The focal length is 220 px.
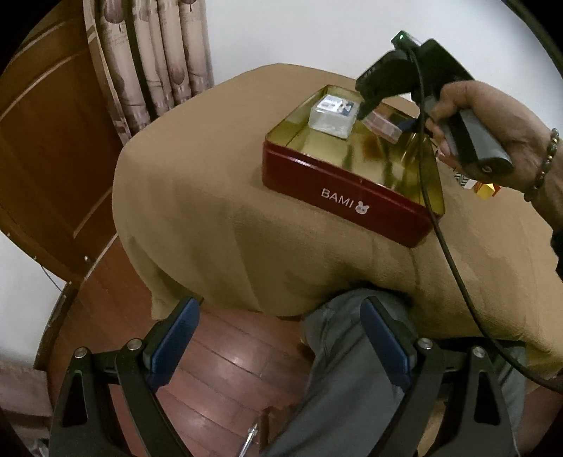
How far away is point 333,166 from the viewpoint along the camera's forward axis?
0.531 ft

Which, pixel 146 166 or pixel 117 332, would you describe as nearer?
pixel 146 166

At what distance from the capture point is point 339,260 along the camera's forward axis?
193mm

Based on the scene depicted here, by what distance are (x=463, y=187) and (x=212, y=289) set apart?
49.2cm

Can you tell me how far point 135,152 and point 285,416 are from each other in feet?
2.57

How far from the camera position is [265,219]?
20.4 centimetres

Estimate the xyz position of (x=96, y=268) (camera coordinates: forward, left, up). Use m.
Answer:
(0.724, 0.840, -0.134)

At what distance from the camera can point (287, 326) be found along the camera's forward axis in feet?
2.25

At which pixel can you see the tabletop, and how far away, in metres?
(218,218), 0.234 metres

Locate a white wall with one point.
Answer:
(298,32)

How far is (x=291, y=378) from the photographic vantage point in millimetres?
592

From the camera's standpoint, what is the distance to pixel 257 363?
0.61 m

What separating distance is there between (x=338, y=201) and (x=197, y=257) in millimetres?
234

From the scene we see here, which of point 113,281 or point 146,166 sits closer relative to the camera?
point 146,166

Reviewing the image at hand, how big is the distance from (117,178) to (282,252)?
1.040 ft

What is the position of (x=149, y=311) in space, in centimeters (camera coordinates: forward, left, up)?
(66.5, 48.2, -26.9)

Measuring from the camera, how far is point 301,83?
1.352ft

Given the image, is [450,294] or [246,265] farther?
[246,265]

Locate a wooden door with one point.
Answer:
(45, 140)

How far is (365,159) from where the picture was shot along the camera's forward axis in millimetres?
253
